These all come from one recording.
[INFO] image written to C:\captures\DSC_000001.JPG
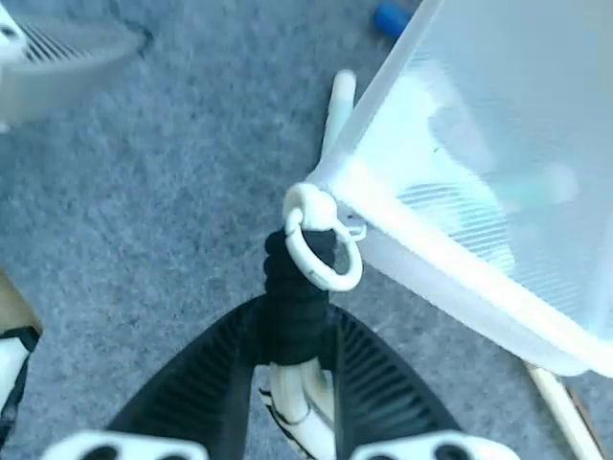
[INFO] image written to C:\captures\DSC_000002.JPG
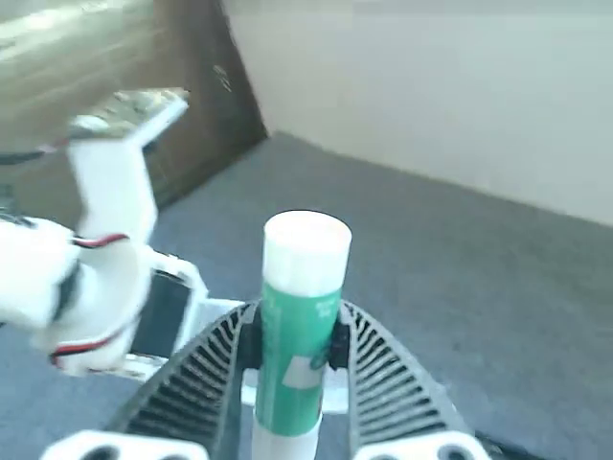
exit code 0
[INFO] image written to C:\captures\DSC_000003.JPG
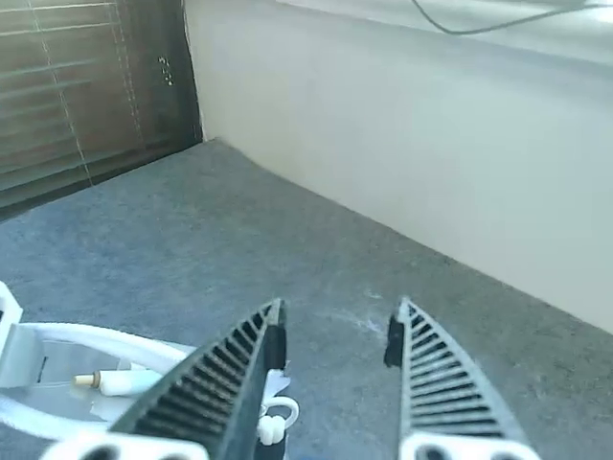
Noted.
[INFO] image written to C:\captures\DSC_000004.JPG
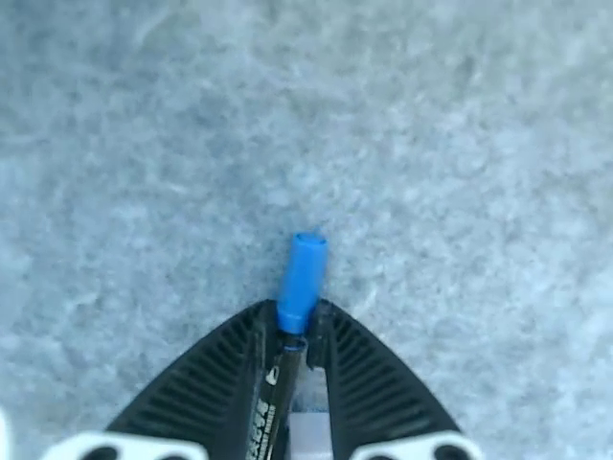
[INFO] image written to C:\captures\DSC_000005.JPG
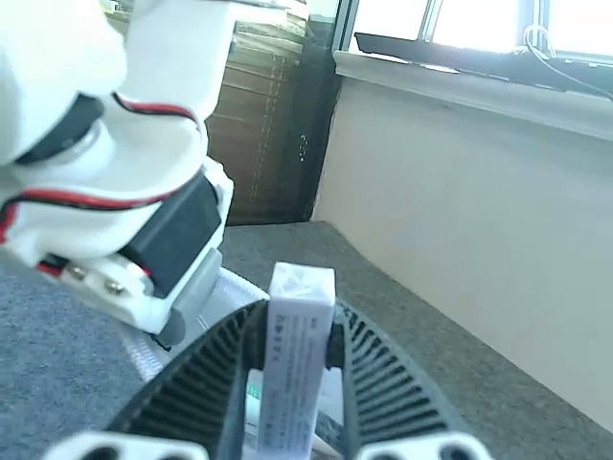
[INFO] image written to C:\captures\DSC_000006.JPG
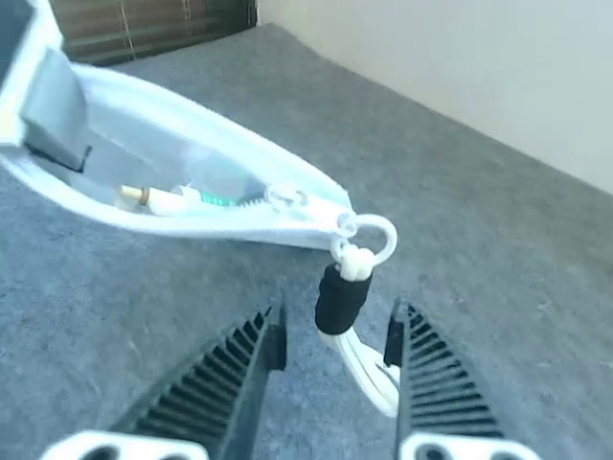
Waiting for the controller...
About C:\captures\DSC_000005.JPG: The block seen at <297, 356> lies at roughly 11.7 centimetres from the camera.
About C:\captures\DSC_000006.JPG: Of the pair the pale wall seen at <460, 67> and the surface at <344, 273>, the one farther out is the pale wall seen at <460, 67>.
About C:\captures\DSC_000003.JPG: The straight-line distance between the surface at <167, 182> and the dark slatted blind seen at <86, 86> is 16.9 centimetres.
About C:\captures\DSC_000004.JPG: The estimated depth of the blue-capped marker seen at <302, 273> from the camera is 11.0 centimetres.
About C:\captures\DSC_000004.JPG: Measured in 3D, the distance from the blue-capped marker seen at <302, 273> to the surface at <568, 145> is 6.9 centimetres.
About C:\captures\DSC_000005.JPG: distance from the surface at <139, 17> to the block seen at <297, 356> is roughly 11.3 centimetres
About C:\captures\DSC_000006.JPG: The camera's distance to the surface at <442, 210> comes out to 37.6 centimetres.
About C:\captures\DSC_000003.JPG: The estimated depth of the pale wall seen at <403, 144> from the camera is 49.2 centimetres.
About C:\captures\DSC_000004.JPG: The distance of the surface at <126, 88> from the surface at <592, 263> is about 11.8 centimetres.
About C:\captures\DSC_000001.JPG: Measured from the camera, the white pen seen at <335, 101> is 22.1 centimetres away.
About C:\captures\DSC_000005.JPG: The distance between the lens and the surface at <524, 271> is 46.1 centimetres.
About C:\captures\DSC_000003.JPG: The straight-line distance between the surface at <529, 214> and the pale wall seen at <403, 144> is 15.2 centimetres.
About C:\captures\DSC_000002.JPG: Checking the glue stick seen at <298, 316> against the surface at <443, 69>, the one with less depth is the glue stick seen at <298, 316>.
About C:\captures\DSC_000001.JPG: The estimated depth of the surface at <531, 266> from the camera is 22.4 centimetres.
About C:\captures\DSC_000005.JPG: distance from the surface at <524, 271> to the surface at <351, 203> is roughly 28.6 centimetres
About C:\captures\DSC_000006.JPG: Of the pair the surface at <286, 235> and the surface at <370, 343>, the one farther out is the surface at <370, 343>.
